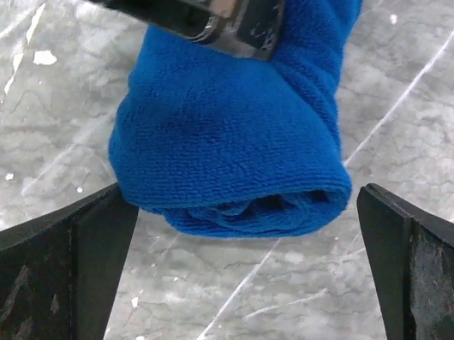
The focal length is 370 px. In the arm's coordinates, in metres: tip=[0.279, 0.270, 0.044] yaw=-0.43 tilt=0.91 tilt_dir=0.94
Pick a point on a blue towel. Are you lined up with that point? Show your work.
Blue towel: pixel (227, 146)
Going straight down, the gripper lands at: (248, 192)
Offset right in the image ~ -0.013 m
Offset up in the image ~ 0.018 m
Image right, in the arm's axes = (cos(yaw), sin(yaw)) = (cos(-0.43), sin(-0.43)) = (0.909, -0.417)
Image up, in the arm's axes = (-sin(yaw), cos(yaw)) = (0.417, 0.909)
Move = offset right * image right + offset up * image up = -0.013 * (0.909, -0.417) + 0.018 * (0.417, 0.909) = (-0.004, 0.022) m
New position = tip + move = (0.279, 0.270) + (-0.004, 0.022) = (0.275, 0.292) m
Distance to move = sqrt((-0.004)**2 + 0.022**2) = 0.022 m
Lined up (within 0.02 m)? 0.022 >= 0.02, so no
